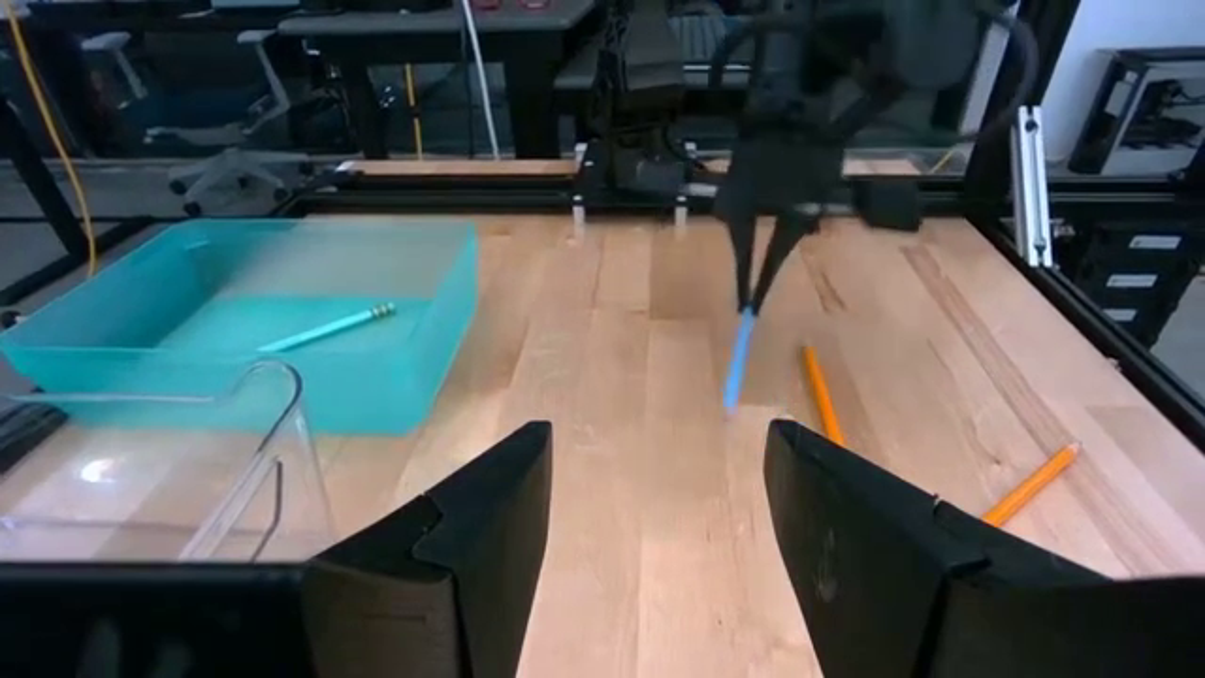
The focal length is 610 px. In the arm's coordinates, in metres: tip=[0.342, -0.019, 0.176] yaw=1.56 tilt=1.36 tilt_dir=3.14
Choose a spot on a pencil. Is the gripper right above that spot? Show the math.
Pencil: pixel (740, 368)
Spot straight below the gripper: below the picture
Offset right in the picture ≈ 0.078 m
Offset up in the picture ≈ 0.266 m
Picture right, in the arm's axes = (cos(yaw), sin(yaw)) = (cos(1.56), sin(1.56)) = (0.011, 1.000)
Picture up, in the arm's axes = (-sin(yaw), cos(yaw)) = (-1.000, 0.011)
Move = offset right · picture right + offset up · picture up = 0.078 · (0.011, 1.000) + 0.266 · (-1.000, 0.011) = (-0.265, 0.081) m
Goal = tip + move = (0.342, -0.019) + (-0.265, 0.081) = (0.077, 0.062) m
Distance to move = √((-0.265)² + 0.081²) = 0.277 m
Lined up (within 0.02 m)? 0.277 ≥ 0.02, so no
